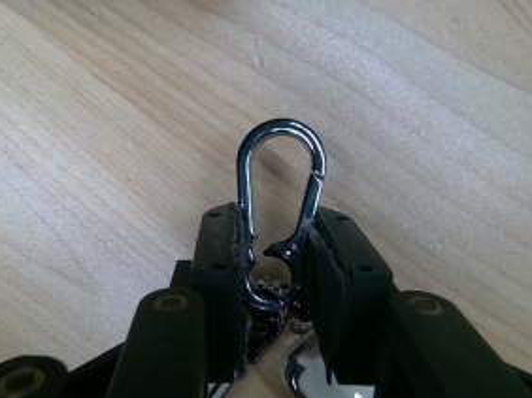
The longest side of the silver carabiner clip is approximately 1.7 in.
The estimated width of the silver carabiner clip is 0.6 in.
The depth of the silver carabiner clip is 3.8 in.
